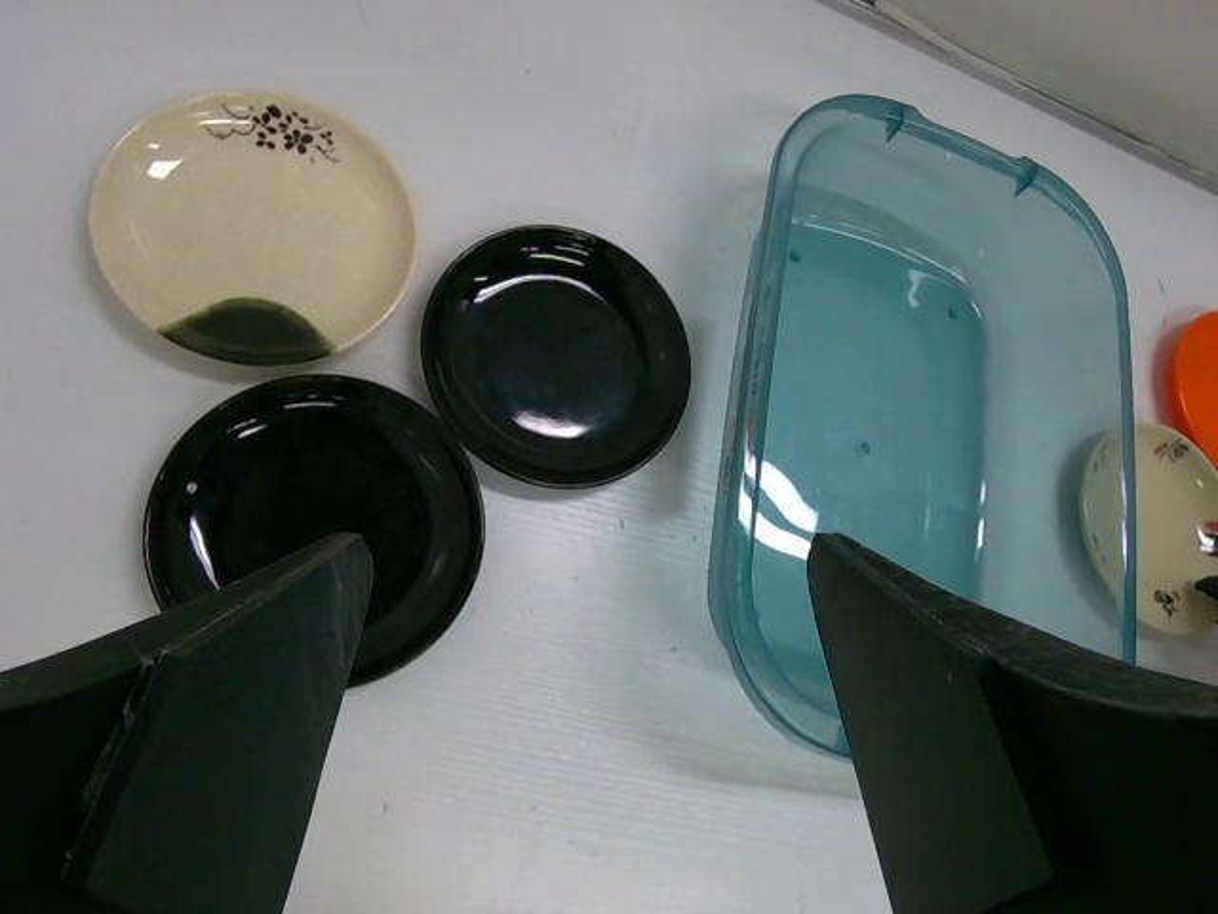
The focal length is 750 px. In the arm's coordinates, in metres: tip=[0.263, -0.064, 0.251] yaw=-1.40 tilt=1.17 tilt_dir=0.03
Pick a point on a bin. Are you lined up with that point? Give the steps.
Bin: at (754, 379)
Spot straight below the gripper: (458, 617)
Error right in the picture ≈ 0.128 m
Error up in the picture ≈ 0.111 m
Picture right, in the arm's axes = (cos(yaw), sin(yaw)) = (cos(-1.40), sin(-1.40)) = (0.170, -0.985)
Picture up, in the arm's axes = (-sin(yaw), cos(yaw)) = (0.985, 0.170)
Move = error right × picture right + error up × picture up = 0.128 × (0.170, -0.985) + 0.111 × (0.985, 0.170) = (0.131, -0.107) m
Goal = tip + move = (0.263, -0.064) + (0.131, -0.107) = (0.394, -0.171) m
Distance to move = √(0.131² + (-0.107)²) = 0.169 m
Lined up (within 0.02 m)? 0.169 ≥ 0.02, so no
